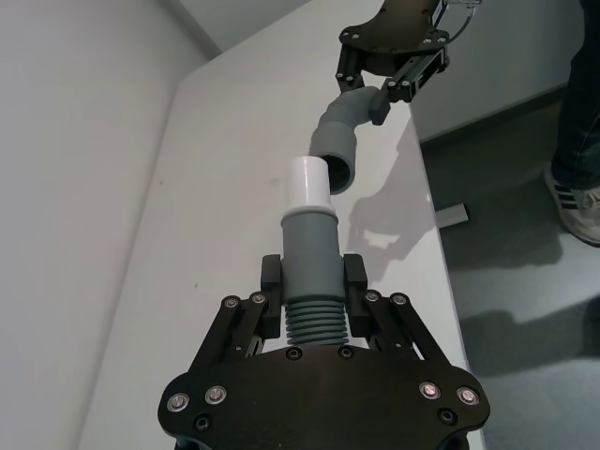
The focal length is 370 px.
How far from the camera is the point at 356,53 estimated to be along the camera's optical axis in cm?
30.2

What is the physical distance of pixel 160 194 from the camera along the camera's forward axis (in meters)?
0.61

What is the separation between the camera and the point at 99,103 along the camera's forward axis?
62.3 cm

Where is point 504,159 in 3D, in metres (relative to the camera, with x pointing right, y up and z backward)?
(0.612, 0.196, -1.091)

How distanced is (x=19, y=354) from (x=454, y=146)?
120.1cm

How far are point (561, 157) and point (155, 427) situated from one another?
0.96 metres

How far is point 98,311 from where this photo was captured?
518 mm

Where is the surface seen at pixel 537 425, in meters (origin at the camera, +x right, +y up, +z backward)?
(0.495, -0.415, -0.758)

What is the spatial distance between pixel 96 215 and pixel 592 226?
3.426 ft

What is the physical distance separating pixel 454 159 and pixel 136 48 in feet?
3.08

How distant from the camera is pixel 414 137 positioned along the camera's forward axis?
0.42 metres

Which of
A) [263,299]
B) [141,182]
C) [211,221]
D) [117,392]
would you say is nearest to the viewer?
[263,299]

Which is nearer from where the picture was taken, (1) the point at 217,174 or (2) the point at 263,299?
(2) the point at 263,299

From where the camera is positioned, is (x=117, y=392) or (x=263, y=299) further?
(x=117, y=392)

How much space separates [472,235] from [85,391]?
954mm

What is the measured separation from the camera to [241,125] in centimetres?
59.6

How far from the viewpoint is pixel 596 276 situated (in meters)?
0.84

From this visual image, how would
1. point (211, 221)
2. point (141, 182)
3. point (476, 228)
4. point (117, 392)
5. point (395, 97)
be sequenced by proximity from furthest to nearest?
point (476, 228), point (141, 182), point (211, 221), point (117, 392), point (395, 97)

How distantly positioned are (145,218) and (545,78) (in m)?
1.11

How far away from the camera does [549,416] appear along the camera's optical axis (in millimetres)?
756

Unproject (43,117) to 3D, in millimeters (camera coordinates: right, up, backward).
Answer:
(-367, 155, -524)

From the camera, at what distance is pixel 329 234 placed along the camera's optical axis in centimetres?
17.5

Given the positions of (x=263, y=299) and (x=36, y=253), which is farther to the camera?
(x=36, y=253)
